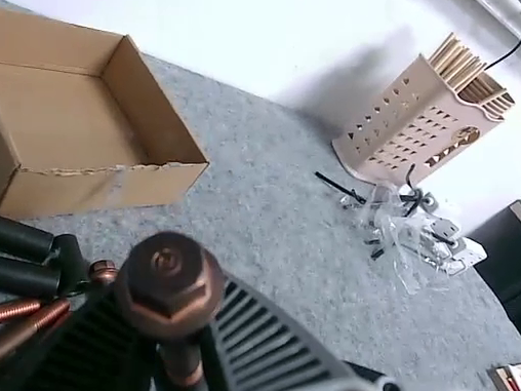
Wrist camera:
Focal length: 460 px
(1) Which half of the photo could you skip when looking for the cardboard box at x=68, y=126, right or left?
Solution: Right.
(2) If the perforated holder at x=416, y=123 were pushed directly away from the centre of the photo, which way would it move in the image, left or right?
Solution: Right.
